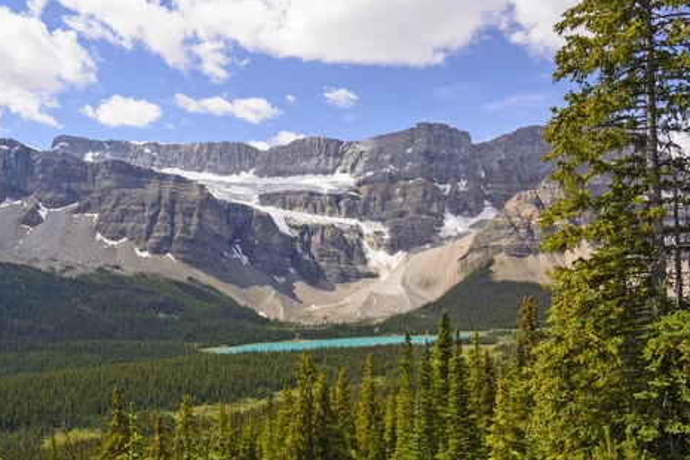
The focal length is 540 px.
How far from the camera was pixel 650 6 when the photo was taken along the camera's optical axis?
1288 cm

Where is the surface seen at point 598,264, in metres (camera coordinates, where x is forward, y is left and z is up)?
(12.67, -5.98, -0.83)

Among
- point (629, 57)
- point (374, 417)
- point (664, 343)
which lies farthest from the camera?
point (374, 417)

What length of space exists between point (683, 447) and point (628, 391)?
1.47 metres

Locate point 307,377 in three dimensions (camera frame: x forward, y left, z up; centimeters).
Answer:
(5321, 370, -1477)

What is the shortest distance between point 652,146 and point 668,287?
3329 mm

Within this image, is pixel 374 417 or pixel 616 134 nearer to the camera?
pixel 616 134

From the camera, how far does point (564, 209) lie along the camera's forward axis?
12804mm

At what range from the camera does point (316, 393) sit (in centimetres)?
5467

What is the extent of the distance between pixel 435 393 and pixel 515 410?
722 inches

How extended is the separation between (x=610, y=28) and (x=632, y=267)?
5.65 m

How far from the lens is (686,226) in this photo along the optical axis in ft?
41.2

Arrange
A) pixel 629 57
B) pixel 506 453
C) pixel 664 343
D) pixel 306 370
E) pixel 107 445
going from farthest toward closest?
pixel 306 370, pixel 107 445, pixel 506 453, pixel 629 57, pixel 664 343

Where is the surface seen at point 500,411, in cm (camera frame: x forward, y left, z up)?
(3194, -935, -1093)

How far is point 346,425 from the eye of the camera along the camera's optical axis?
66.0 metres

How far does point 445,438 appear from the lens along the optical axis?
45833mm

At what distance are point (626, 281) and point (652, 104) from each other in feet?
13.9

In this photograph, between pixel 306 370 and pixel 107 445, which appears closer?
pixel 107 445

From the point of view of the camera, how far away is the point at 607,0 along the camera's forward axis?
514 inches

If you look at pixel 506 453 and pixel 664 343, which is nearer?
pixel 664 343

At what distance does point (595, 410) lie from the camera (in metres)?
12.0

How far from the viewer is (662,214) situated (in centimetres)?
1187

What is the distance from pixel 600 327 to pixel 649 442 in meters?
2.60
